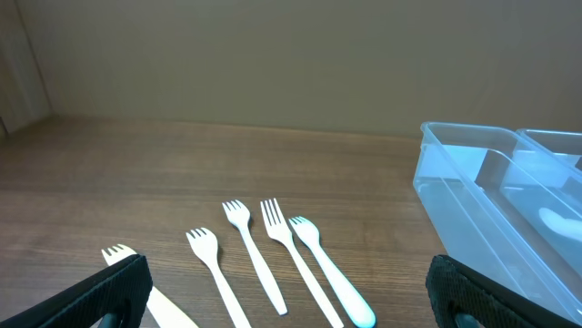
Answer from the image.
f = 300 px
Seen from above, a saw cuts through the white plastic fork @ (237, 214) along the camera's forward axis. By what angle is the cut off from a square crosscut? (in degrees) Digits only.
61
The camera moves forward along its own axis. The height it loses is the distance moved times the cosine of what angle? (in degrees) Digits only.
60
